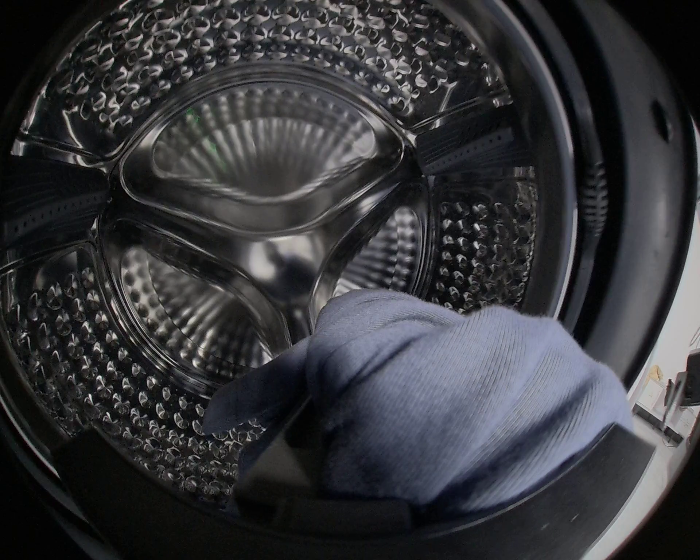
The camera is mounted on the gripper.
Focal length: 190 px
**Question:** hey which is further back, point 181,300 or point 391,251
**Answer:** point 391,251

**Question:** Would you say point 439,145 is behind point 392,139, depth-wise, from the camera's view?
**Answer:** no

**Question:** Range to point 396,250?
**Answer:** 32.3 cm

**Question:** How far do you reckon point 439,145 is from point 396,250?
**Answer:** 17.7 cm

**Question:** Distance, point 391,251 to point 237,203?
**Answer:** 23.7 cm

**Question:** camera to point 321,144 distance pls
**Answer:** 20.4 cm

